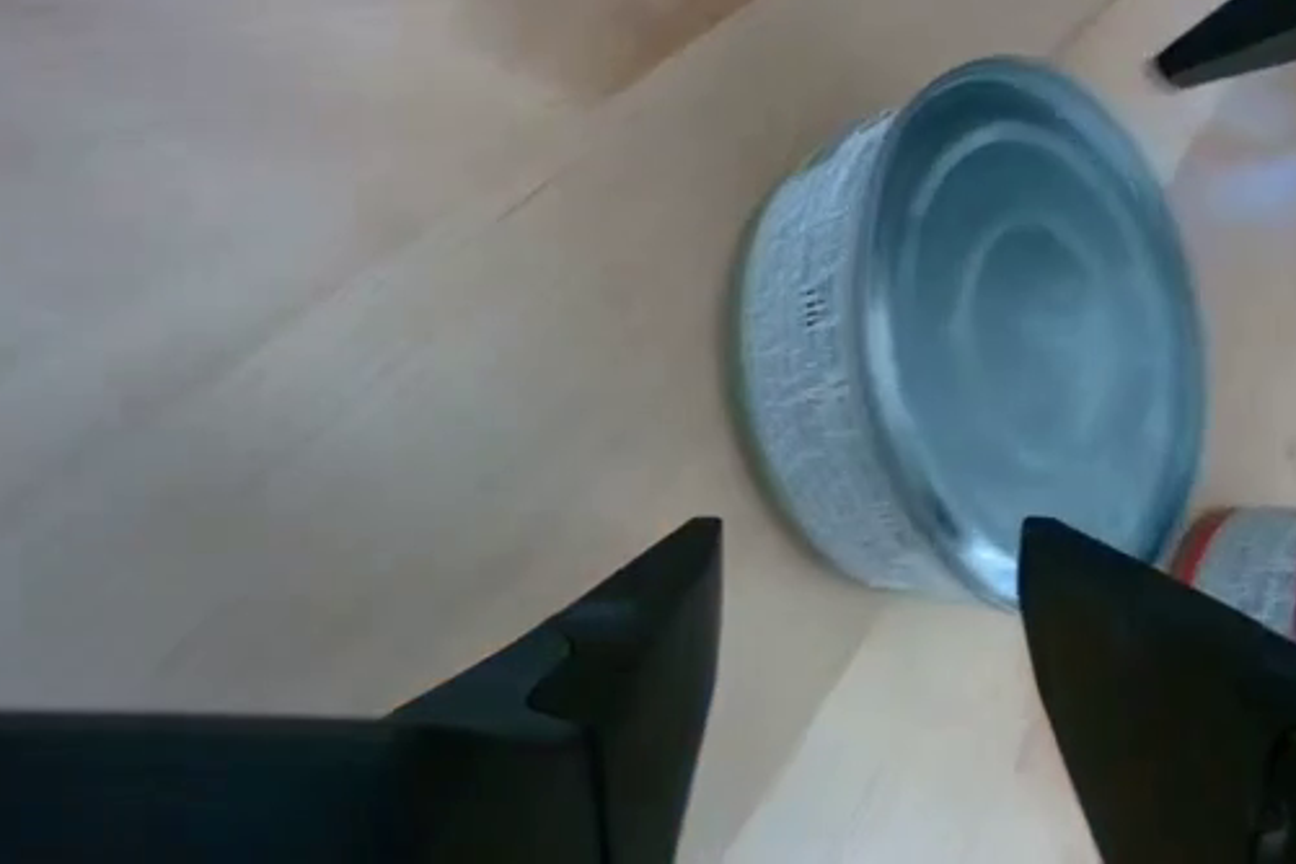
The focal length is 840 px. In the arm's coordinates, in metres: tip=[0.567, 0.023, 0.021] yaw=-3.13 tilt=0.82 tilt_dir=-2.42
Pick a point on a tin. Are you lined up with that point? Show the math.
Tin: at (979, 337)
Spot straight below the gripper: (768, 550)
Gap right in the picture ≈ 0.015 m
Gap up in the picture ≈ 0.029 m
Picture right, in the arm's axes = (cos(yaw), sin(yaw)) = (cos(-3.13), sin(-3.13)) = (-1.000, -0.012)
Picture up, in the arm's axes = (-sin(yaw), cos(yaw)) = (0.012, -1.000)
Move = gap right × picture right + gap up × picture up = 0.015 × (-1.000, -0.012) + 0.029 × (0.012, -1.000) = (-0.015, -0.029) m
New position = tip + move = (0.567, 0.023) + (-0.015, -0.029) = (0.552, -0.006) m
Length of the move = √((-0.015)² + (-0.029)²) = 0.033 m
Lined up (within 0.02 m)? 0.033 ≥ 0.02, so no
